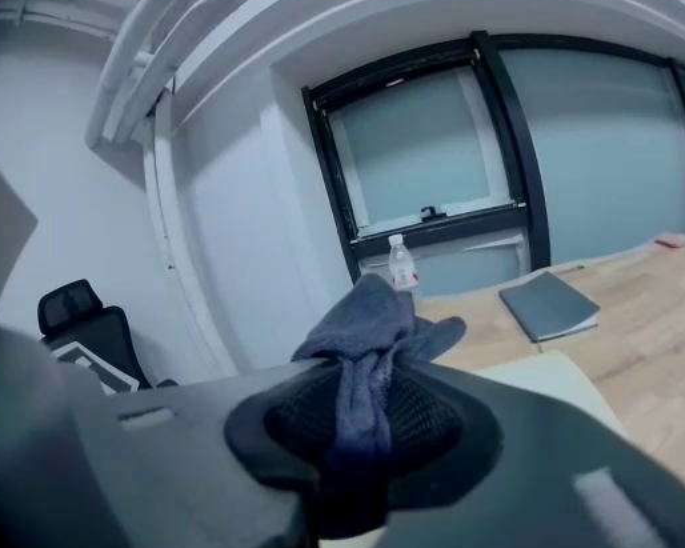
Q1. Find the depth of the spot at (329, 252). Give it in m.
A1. Approx. 0.889m.

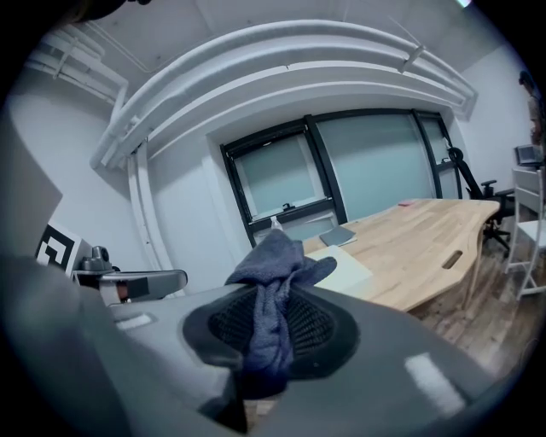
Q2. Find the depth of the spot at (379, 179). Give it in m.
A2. Approx. 1.138m.

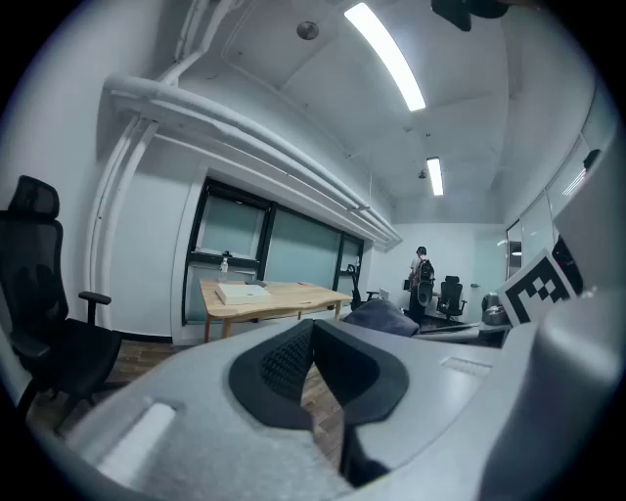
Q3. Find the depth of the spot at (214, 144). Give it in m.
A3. Approx. 1.125m.

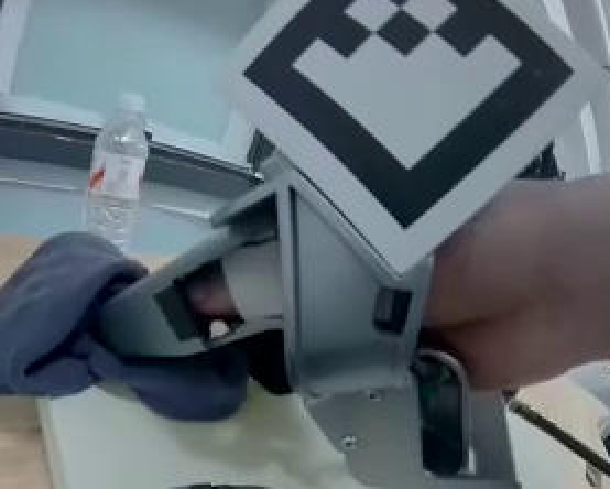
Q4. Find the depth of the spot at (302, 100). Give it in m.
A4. Approx. 0.092m.

